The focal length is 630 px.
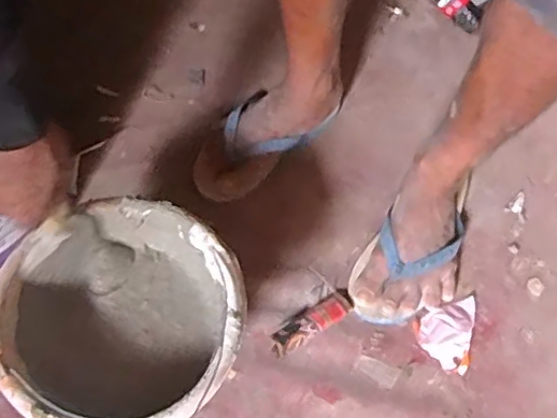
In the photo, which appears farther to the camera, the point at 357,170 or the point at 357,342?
the point at 357,170

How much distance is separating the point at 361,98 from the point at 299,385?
462mm

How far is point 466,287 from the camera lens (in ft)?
2.65

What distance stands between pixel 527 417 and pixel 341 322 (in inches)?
9.29

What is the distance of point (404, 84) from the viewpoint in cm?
97.7

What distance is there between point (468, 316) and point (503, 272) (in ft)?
0.28

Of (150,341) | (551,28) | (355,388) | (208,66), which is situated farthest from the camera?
(208,66)

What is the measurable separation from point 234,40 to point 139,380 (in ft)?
1.84

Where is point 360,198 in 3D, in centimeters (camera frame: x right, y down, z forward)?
(11.6, -1.5, 88.7)

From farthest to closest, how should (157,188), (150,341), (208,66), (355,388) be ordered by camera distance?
1. (208,66)
2. (157,188)
3. (355,388)
4. (150,341)

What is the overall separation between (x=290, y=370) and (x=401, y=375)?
132mm

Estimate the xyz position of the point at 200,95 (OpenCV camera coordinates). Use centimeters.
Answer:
(-12.1, -17.7, 97.7)

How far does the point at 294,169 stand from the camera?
0.91 metres

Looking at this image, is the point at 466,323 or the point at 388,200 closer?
the point at 466,323

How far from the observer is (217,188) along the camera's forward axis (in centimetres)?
85.9

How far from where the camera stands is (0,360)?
568mm

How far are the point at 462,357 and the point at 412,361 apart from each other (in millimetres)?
61

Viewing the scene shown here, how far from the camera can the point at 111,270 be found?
69.1cm

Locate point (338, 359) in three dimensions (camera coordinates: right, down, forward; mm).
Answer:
(71, 180, 753)

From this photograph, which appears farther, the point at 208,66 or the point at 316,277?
the point at 208,66

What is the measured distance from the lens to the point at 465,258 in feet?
2.71

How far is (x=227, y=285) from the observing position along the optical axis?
62.4 centimetres

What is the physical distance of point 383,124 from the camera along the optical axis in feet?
3.11
